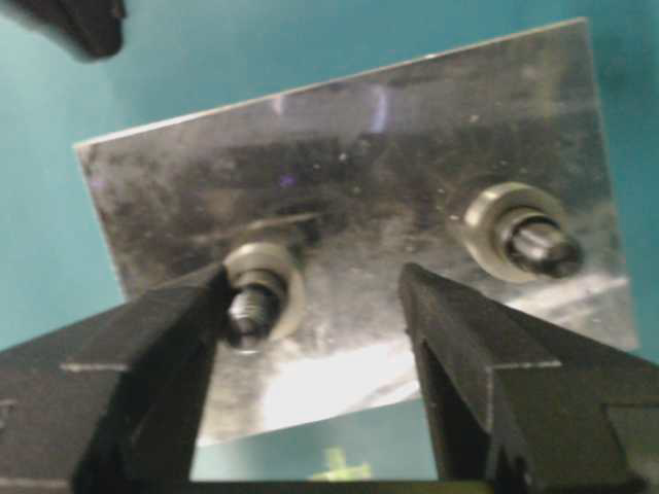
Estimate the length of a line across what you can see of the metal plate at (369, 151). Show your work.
Actual size: about 9.9 cm
Edge pixels: (330, 82), (407, 398)
Apparent size = sqrt((407 - 330)^2 + (398 - 82)^2) = 325 px
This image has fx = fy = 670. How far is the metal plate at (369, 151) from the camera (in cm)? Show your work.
Depth = focal length * actual size / apparent size = 670 * 9.9 / 325 = 20.4 cm
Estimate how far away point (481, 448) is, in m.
0.117
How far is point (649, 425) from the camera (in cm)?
7.8
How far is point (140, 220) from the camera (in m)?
0.196
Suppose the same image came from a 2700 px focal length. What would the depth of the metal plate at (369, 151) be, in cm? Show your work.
Depth = focal length * actual size / apparent size = 2700 * 9.9 / 325 = 82.2 cm
